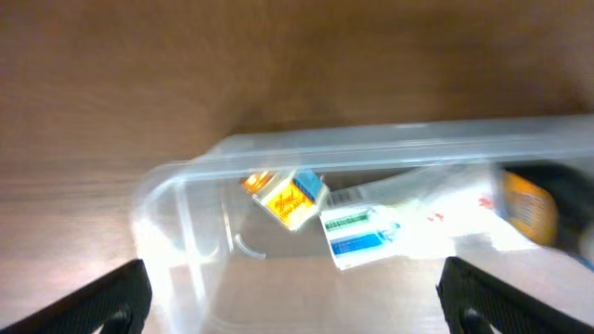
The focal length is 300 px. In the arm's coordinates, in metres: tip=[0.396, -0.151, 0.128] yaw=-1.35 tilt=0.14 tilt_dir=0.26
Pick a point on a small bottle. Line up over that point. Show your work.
Small bottle: at (290, 191)
Going straight down, the gripper lands at: (297, 175)
Error right in the picture ≈ -0.005 m
Error up in the picture ≈ -0.008 m
Picture right, in the arm's axes = (cos(yaw), sin(yaw)) = (cos(-1.35), sin(-1.35)) = (0.219, -0.976)
Picture up, in the arm's axes = (-sin(yaw), cos(yaw)) = (0.976, 0.219)
Move = error right × picture right + error up × picture up = -0.005 × (0.219, -0.976) + (-0.008) × (0.976, 0.219) = (-0.009, 0.003) m
Target = tip + move = (0.396, -0.151) + (-0.009, 0.003) = (0.387, -0.148) m
Length of the move = √((-0.009)² + 0.003²) = 0.009 m
Lined up to begin with (within 0.02 m)? 0.009 < 0.02, so yes
